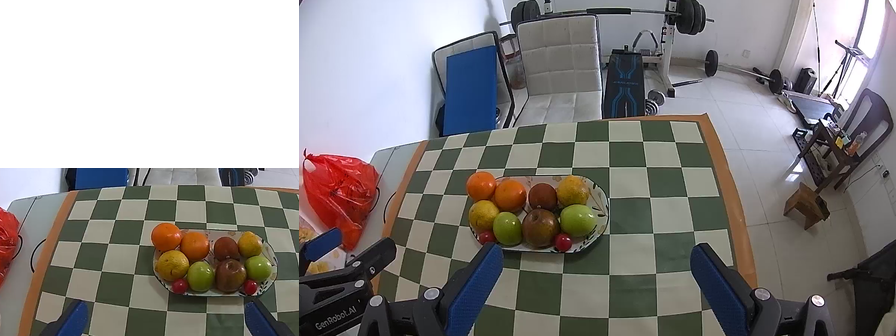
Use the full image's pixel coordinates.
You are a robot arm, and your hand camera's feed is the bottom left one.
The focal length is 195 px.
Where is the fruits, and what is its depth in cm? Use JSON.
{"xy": [230, 275], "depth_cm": 33.9}
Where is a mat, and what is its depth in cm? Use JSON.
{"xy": [112, 314], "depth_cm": 37.6}
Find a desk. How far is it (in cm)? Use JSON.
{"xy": [19, 209], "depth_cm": 57.9}
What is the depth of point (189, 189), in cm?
54.5
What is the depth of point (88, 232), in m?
0.49
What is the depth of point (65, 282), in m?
0.42
